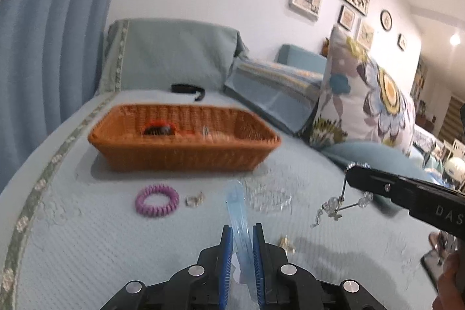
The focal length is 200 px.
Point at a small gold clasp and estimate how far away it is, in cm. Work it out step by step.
Position in the image: (194, 200)
Opposite edges: (184, 204), (204, 197)
Span in pixels = sqrt((204 - 184)^2 + (204 - 197)^2) = 21 px
Actual span ≈ 2.7 cm
Distance from the camera = focal length * actual span / span in pixels = 200 * 2.7 / 21 = 25.7 cm
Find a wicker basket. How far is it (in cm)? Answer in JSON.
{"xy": [184, 158], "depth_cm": 27.2}
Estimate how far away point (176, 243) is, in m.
0.190
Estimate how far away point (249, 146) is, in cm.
27.6
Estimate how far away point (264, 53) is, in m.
1.292
